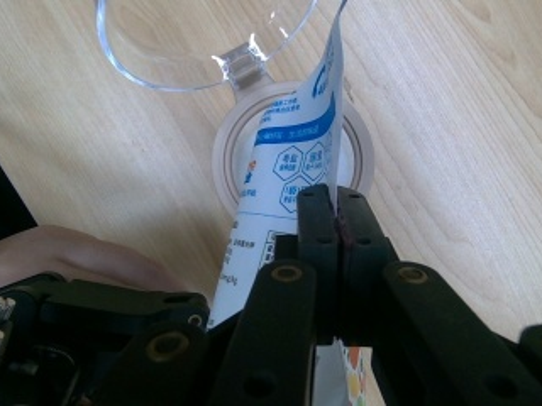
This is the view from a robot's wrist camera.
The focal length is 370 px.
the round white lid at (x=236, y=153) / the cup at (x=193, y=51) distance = 0.13 m.
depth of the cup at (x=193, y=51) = 0.27 m.
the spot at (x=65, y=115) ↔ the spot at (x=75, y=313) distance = 0.20 m.
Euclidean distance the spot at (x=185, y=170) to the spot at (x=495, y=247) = 0.24 m.
